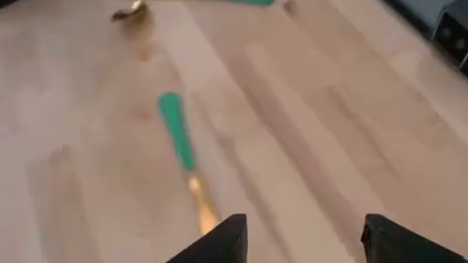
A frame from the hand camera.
Lining my fingers up with the teal handle at (170, 99) takes a sideways move of 12.3 cm left.
Along the gripper's pointing direction, the teal handle at (170, 99) lies ahead of the fingertips by 27.7 cm.
